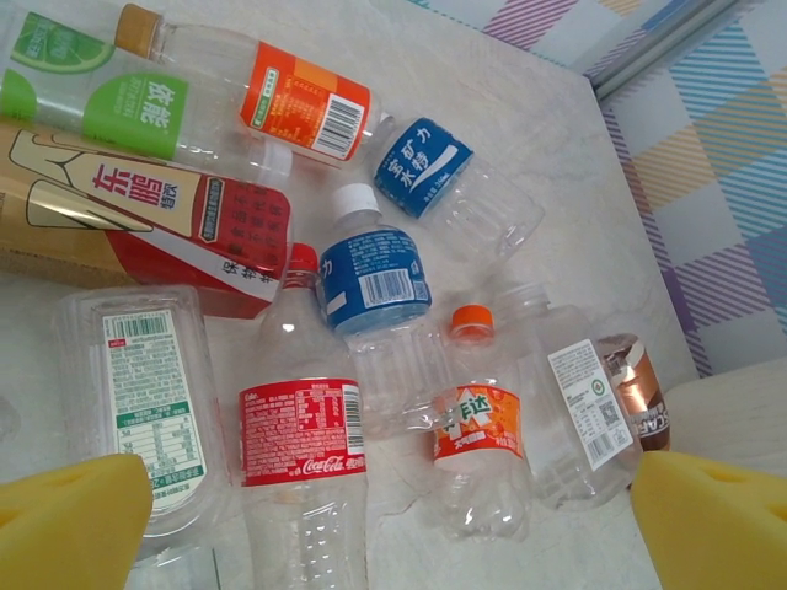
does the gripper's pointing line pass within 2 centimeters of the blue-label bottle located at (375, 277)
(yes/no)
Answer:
no
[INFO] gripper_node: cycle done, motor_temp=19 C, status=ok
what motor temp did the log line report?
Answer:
19 C
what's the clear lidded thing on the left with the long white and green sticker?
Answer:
clear plastic food container
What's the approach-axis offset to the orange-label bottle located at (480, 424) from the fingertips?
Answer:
roughly 15.9 centimeters
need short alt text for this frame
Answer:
Assorted empty drink packaging on a pale surface
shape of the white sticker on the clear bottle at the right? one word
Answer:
rectangular
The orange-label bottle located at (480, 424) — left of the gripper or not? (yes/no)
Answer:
no
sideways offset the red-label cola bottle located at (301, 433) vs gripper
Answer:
3.9 centimeters to the left
